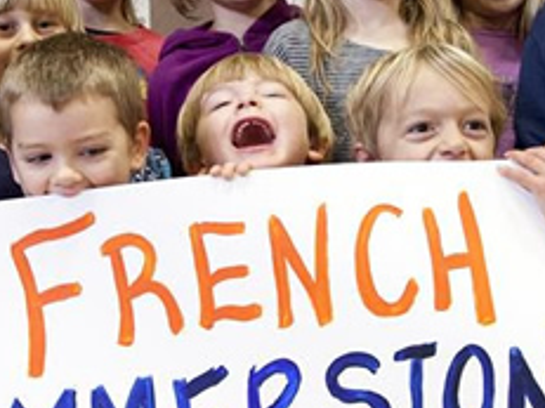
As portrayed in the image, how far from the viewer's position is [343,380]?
1.16 m

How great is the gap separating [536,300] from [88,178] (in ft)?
1.76

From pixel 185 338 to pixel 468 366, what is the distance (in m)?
0.31

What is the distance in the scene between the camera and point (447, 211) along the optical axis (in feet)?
4.03

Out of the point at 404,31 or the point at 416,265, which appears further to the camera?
the point at 404,31

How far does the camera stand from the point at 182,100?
5.49 ft

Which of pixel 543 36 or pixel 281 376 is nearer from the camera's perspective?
pixel 281 376

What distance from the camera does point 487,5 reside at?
6.53ft

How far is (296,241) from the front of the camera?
1203 mm

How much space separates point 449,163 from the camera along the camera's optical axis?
1243 millimetres

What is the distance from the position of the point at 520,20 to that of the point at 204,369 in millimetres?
1147

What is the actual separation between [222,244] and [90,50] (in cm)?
32

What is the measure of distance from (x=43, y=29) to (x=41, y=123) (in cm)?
44

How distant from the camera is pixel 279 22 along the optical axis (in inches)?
77.2

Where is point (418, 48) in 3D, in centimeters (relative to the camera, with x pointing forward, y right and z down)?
(146, 20, -21)

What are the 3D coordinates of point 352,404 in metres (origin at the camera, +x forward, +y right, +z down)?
(1.15, 0.09, 0.22)

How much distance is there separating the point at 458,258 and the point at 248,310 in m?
0.25

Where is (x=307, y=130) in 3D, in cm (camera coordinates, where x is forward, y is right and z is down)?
(149, 5, -10)

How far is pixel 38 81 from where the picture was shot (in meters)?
1.26

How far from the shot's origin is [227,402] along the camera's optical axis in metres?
1.14
